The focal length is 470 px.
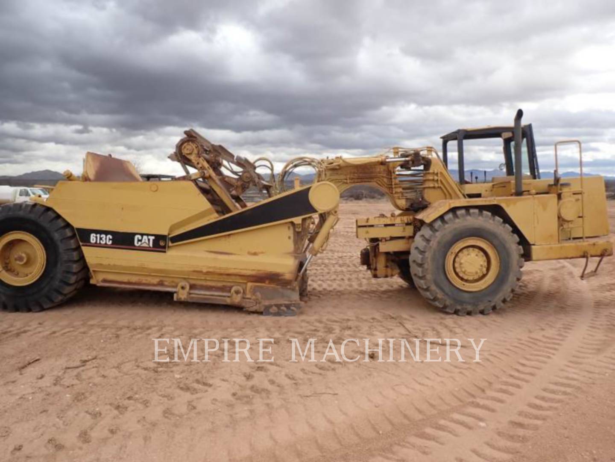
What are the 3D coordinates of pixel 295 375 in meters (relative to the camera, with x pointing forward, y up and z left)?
(3.91, -1.19, 0.10)

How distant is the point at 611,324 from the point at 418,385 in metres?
3.19

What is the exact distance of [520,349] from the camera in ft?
15.4

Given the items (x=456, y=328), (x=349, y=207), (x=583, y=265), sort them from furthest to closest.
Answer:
(x=349, y=207)
(x=583, y=265)
(x=456, y=328)

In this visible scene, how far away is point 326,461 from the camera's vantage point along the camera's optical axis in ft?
9.14

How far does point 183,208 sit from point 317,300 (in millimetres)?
2209

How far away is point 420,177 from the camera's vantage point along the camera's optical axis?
6590 millimetres

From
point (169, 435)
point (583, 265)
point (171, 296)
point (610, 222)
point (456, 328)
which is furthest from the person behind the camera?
point (610, 222)

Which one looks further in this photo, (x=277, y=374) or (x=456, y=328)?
(x=456, y=328)

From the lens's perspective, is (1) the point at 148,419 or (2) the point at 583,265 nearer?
(1) the point at 148,419

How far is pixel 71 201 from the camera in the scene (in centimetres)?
565

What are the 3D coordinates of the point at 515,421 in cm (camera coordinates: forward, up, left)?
(324, -130, -142)

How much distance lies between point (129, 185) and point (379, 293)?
381cm

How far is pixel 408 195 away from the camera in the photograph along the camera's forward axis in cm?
669

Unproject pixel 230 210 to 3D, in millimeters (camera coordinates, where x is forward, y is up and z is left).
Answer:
(6074, 266, 984)

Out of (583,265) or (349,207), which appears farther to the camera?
(349,207)

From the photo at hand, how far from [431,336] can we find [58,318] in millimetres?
4144

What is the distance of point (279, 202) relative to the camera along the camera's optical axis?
5.69 metres

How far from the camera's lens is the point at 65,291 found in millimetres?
5566

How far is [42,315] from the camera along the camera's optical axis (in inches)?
215

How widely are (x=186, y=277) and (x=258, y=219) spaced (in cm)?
109

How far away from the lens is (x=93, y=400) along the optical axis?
11.2ft

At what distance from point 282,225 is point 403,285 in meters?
2.96
